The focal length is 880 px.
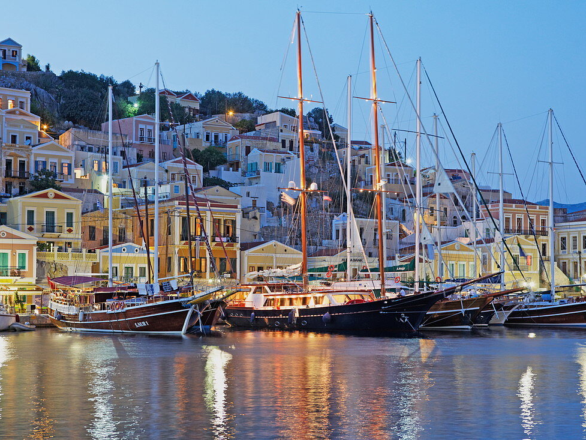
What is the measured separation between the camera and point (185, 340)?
45.4 metres

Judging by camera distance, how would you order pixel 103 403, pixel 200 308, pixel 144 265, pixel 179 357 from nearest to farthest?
pixel 103 403
pixel 179 357
pixel 200 308
pixel 144 265

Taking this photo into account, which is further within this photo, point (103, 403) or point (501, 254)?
point (501, 254)

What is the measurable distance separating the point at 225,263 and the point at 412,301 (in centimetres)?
2718

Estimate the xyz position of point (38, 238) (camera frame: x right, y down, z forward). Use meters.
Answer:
(-19.47, 1.38, 66.95)

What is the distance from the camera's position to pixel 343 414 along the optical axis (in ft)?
73.3

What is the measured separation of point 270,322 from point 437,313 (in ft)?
35.9

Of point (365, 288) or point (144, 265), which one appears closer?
point (365, 288)

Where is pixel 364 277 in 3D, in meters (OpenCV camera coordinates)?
(5.03, 4.06, 61.82)

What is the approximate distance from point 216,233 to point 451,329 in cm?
2246

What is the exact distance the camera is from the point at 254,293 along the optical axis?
57.7m

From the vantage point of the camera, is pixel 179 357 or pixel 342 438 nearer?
pixel 342 438

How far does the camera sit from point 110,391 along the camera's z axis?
86.5ft

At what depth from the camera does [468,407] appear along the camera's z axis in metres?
23.6

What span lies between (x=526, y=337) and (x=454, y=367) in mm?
19851

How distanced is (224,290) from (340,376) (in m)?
22.8

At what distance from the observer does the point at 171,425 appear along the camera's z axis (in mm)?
20821

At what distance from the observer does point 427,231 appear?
54989mm

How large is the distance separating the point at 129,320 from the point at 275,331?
31.4 ft

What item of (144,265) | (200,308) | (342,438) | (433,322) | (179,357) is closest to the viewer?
(342,438)

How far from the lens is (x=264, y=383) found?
28.2 metres

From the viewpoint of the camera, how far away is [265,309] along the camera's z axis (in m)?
55.5

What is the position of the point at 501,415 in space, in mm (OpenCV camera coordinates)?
(5317, 4996, 22419)
